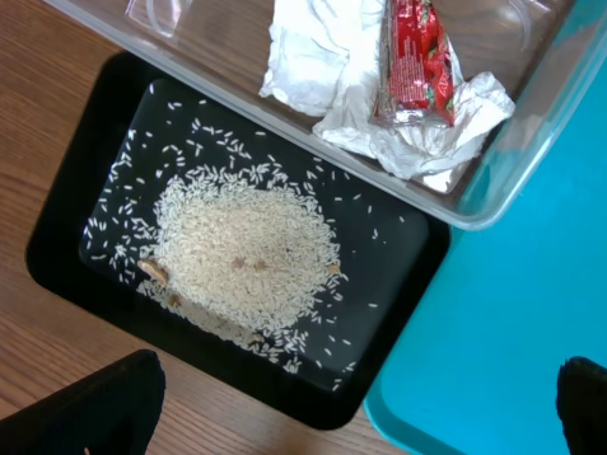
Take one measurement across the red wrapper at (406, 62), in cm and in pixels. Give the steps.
Actual size ≈ 4.6 cm
Edge pixels: (381, 62), (451, 62)
Apparent size = 451 − 381 = 70 px
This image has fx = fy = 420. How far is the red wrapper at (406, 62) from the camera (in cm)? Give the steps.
Distance from the camera = focal length × actual size ÷ apparent size = 420 × 4.6 ÷ 70 = 27.6 cm
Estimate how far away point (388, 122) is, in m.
0.28
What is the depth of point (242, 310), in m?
0.33
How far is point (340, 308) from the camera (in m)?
0.33
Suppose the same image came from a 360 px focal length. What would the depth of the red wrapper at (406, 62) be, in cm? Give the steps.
Distance from the camera = focal length × actual size ÷ apparent size = 360 × 4.6 ÷ 70 = 23.7 cm
